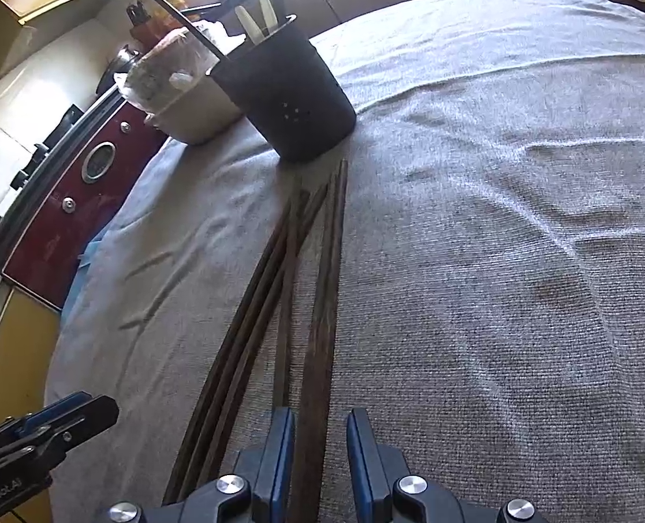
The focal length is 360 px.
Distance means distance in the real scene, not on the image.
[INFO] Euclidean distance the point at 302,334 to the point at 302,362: 16 millimeters
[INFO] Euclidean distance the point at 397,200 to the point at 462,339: 93 millimeters
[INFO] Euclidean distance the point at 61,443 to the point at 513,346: 211 millimeters
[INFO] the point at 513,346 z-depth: 119 millimeters
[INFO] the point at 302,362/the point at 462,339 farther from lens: the point at 302,362
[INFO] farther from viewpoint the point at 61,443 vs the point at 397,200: the point at 397,200
